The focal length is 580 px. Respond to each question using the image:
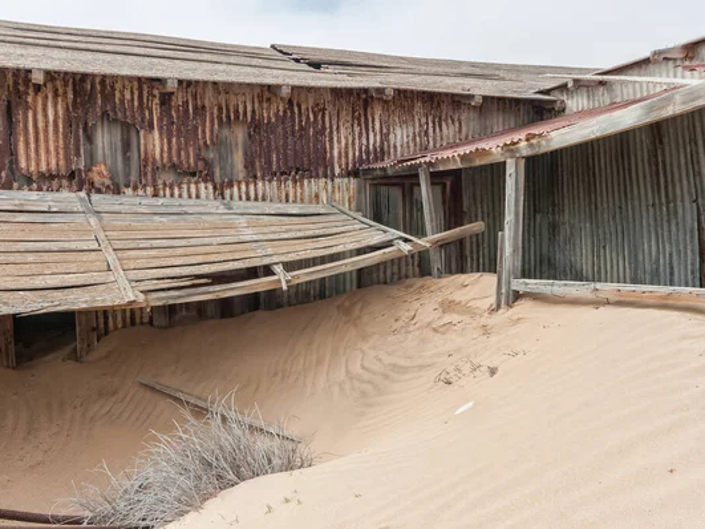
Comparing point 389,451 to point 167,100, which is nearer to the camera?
point 389,451

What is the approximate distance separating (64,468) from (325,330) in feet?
11.7

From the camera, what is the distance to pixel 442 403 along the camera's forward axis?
16.7ft

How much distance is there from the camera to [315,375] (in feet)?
23.9

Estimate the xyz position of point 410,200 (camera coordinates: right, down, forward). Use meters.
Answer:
(1.05, -1.15, 10.34)

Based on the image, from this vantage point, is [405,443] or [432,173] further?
[432,173]

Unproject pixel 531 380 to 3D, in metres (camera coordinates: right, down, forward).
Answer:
(1.38, 0.89, 4.44)

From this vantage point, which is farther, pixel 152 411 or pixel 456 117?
pixel 456 117

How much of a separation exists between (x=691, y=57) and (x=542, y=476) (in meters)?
8.76

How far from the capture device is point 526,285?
6.39m

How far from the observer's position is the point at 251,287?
6602 mm

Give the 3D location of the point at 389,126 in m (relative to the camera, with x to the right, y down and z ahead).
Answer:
(0.67, -2.46, 10.33)

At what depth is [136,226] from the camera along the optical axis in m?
7.10

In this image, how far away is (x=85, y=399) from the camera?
24.3 feet

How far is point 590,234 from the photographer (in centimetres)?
839

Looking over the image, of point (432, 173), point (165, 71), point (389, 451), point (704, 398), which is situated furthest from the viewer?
point (432, 173)

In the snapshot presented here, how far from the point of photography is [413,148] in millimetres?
10543

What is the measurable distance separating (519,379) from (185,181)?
20.1 ft

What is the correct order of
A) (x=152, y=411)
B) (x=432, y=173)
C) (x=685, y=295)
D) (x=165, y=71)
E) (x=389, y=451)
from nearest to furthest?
(x=389, y=451)
(x=685, y=295)
(x=152, y=411)
(x=165, y=71)
(x=432, y=173)

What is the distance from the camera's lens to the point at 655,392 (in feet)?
11.1

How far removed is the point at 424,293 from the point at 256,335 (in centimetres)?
246

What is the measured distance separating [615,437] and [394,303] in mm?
5236

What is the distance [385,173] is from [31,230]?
5153mm
